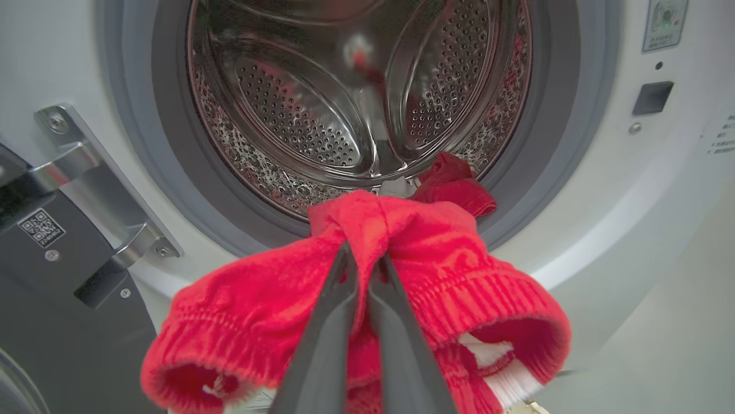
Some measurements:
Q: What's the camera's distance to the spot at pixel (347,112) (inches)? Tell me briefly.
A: About 20.8 inches.
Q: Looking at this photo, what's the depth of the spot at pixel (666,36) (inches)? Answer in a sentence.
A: It's 5.4 inches away.
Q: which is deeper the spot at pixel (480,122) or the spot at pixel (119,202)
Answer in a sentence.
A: That would be the spot at pixel (480,122).
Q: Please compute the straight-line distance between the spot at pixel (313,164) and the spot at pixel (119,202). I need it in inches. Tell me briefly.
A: Just about 15.9 inches.
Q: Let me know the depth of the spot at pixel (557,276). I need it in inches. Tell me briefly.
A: 10.0 inches.
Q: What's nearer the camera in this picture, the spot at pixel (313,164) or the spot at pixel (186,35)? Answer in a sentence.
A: Pretty sure it's the spot at pixel (186,35).
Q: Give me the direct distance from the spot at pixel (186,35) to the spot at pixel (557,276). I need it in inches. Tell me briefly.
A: roughly 14.4 inches
